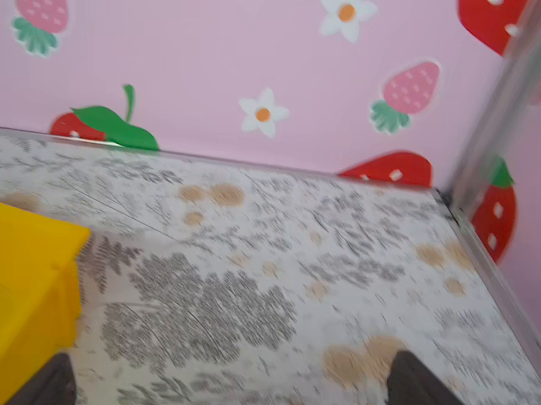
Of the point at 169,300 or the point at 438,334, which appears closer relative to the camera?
the point at 169,300

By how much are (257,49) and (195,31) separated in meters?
0.077

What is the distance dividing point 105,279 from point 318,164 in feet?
1.021

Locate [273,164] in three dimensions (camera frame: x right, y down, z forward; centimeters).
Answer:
(0.1, -5.1, 53.6)

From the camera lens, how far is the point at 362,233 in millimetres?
443

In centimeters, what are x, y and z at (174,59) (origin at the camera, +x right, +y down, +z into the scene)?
(-11.8, -16.4, 45.4)

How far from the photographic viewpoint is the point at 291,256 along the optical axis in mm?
396

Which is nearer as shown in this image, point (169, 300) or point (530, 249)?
point (169, 300)

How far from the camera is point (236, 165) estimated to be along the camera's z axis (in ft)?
1.631

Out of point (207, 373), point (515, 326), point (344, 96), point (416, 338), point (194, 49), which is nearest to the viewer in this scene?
point (207, 373)

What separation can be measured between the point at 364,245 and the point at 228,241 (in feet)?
0.467

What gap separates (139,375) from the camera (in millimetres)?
280

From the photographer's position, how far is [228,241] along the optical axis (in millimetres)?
394

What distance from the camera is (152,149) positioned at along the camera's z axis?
52.0 cm

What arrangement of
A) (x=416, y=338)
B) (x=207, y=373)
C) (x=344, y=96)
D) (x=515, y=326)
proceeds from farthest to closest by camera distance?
(x=344, y=96), (x=515, y=326), (x=416, y=338), (x=207, y=373)

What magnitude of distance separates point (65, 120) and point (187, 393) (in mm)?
377

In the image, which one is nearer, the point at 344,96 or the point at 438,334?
the point at 438,334

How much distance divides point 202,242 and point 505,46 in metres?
0.395

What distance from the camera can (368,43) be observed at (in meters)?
0.448

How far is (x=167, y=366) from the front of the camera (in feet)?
0.949

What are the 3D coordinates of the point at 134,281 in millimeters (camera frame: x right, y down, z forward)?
(-118, 62, 335)

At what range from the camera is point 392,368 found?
0.334 feet

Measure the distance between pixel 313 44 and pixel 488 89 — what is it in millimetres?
214
